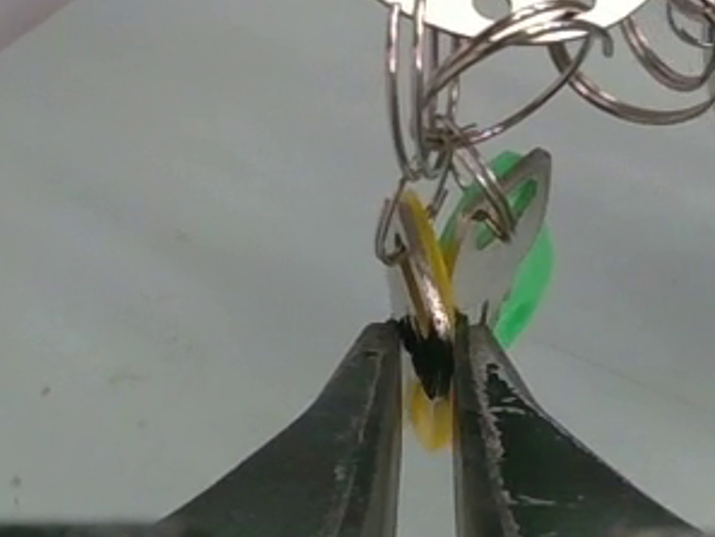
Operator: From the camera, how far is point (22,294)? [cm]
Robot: 54.5
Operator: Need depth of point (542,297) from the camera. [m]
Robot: 0.484
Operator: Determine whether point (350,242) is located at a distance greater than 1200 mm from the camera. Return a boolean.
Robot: False
